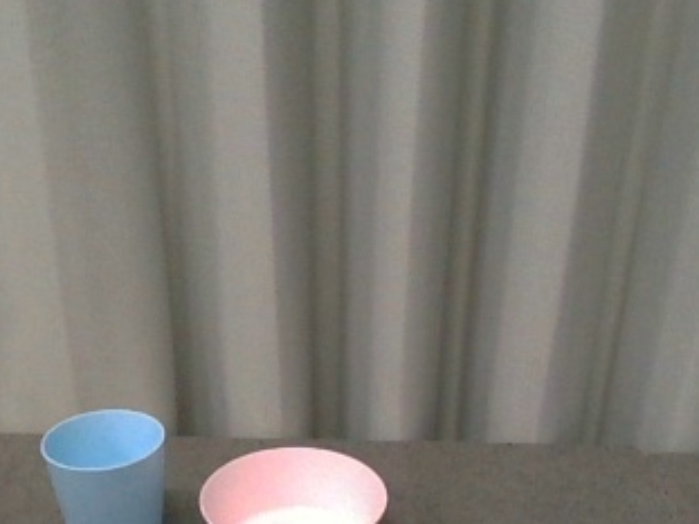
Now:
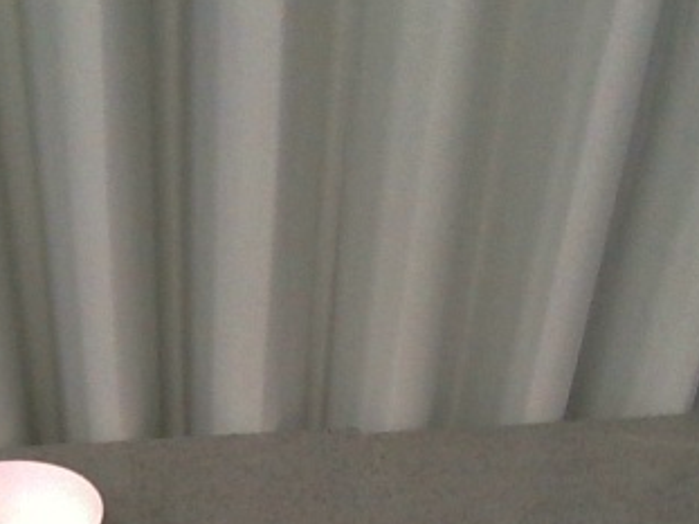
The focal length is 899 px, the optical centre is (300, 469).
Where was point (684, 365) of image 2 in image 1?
out of view
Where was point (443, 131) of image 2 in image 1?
out of view
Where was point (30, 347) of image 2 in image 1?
[323, 346]
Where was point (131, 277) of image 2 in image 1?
[424, 284]
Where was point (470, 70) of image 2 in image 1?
out of view
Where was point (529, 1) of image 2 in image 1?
out of view
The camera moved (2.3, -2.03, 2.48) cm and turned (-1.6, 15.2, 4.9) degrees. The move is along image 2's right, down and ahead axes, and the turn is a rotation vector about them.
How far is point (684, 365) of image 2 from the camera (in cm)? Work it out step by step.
Same point in image 1: out of view, so can't triangulate
Depth: about 76.8 cm
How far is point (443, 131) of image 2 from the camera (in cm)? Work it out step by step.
Same point in image 1: out of view, so can't triangulate
Depth: about 62.7 cm
